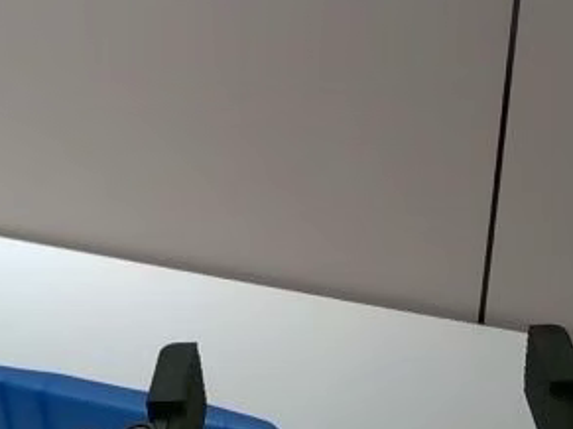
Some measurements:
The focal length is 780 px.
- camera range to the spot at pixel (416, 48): 49.7 cm
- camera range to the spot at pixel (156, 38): 56.1 cm
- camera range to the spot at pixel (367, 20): 50.1 cm
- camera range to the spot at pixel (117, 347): 54.7 cm
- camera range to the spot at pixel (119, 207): 64.0 cm
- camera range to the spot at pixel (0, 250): 65.5 cm
